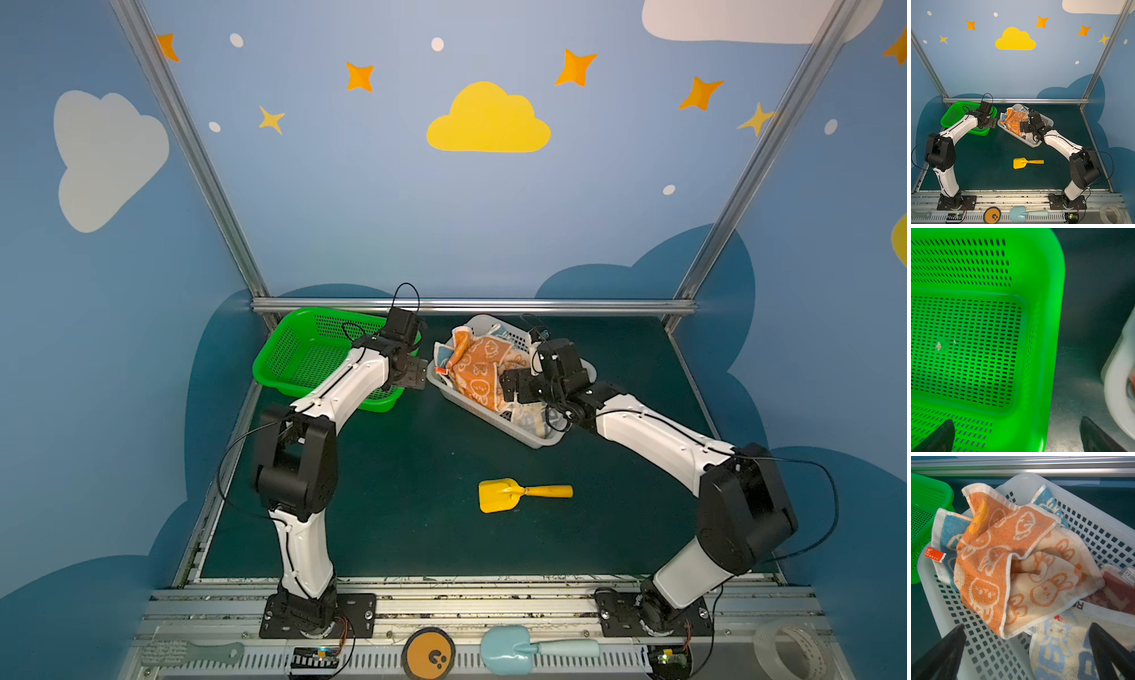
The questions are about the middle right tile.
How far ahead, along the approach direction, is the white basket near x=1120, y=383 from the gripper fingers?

About 1.2 cm, forward only.

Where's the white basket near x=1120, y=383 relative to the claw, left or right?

Easy: right.

